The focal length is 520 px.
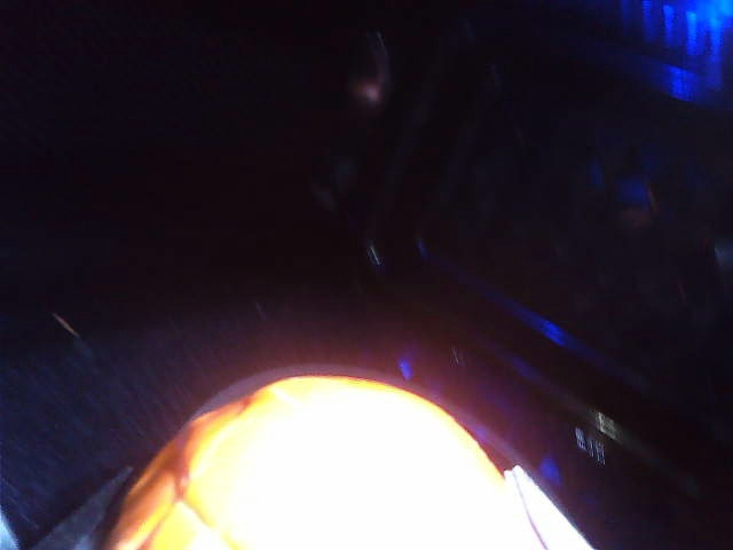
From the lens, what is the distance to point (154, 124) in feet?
0.750

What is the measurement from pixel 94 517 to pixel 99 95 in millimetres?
176

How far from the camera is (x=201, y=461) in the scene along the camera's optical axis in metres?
0.079

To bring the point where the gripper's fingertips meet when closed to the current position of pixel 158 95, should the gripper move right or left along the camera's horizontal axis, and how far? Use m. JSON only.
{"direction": "left", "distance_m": 0.083}

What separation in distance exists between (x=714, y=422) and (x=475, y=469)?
23.1 cm

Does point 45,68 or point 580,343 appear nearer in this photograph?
point 45,68

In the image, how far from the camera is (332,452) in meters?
0.080

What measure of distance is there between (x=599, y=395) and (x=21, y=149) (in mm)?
287

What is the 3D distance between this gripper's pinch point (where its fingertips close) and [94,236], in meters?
0.184

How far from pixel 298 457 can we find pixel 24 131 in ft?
0.597

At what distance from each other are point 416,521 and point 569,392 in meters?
0.233

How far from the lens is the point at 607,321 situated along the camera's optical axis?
0.929 feet

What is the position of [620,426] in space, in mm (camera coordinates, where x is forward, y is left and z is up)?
(265, -125, -78)

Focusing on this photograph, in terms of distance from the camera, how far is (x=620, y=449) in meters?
0.257

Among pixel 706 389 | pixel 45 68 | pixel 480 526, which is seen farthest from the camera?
pixel 706 389

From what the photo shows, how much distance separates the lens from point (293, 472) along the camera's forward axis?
7.7cm

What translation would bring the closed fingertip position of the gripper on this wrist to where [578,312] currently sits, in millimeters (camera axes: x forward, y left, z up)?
(195, -124, 15)

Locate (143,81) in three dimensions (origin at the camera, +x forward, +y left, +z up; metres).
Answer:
(0.217, 0.095, 0.079)

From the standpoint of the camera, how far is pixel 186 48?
0.223 meters

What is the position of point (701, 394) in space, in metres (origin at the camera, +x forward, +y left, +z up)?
(0.260, -0.163, -0.060)

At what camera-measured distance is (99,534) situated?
0.263 ft

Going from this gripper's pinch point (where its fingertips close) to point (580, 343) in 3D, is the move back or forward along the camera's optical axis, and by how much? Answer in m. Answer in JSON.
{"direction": "forward", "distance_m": 0.195}

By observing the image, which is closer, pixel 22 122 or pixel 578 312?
pixel 22 122

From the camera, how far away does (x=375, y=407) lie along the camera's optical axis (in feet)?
0.294

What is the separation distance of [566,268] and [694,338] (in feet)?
0.231

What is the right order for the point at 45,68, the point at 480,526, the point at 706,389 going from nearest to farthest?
the point at 480,526 → the point at 45,68 → the point at 706,389

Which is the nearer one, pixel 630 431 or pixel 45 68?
pixel 45 68
